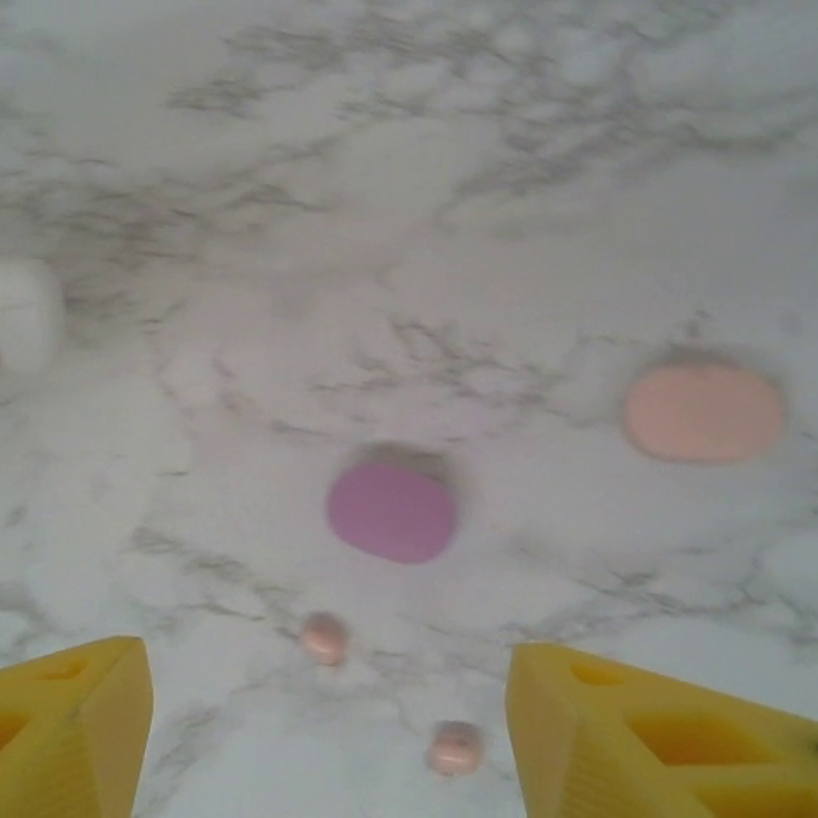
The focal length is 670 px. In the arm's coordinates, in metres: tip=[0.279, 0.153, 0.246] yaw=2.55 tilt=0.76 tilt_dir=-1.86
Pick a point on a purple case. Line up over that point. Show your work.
Purple case: at (392, 508)
Going straight down, the gripper lands at: (471, 619)
Offset right in the picture ~ -0.031 m
Offset up in the picture ~ 0.049 m
Picture right, in the arm's axes = (cos(yaw), sin(yaw)) = (cos(2.55), sin(2.55)) = (-0.830, 0.558)
Picture up, in the arm's axes = (-sin(yaw), cos(yaw)) = (-0.558, -0.830)
Move = offset right * picture right + offset up * picture up = -0.031 * (-0.830, 0.558) + 0.049 * (-0.558, -0.830) = (-0.002, -0.058) m
New position = tip + move = (0.279, 0.153) + (-0.002, -0.058) = (0.277, 0.095) m
Length of the move = sqrt((-0.002)**2 + (-0.058)**2) = 0.058 m
Lined up before moving (within 0.02 m)? 0.058 >= 0.02, so no
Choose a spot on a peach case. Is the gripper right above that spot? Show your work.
Peach case: at (702, 411)
Going straight down, the gripper lands at: (471, 619)
Offset right in the picture ~ 0.102 m
Offset up in the picture ~ 0.084 m
Picture right, in the arm's axes = (cos(yaw), sin(yaw)) = (cos(2.55), sin(2.55)) = (-0.830, 0.558)
Picture up, in the arm's axes = (-sin(yaw), cos(yaw)) = (-0.558, -0.830)
Move = offset right * picture right + offset up * picture up = 0.102 * (-0.830, 0.558) + 0.084 * (-0.558, -0.830) = (-0.132, -0.013) m
New position = tip + move = (0.279, 0.153) + (-0.132, -0.013) = (0.147, 0.140) m
Length of the move = sqrt((-0.132)**2 + (-0.013)**2) = 0.133 m
Lined up (within 0.02 m)? 0.133 >= 0.02, so no
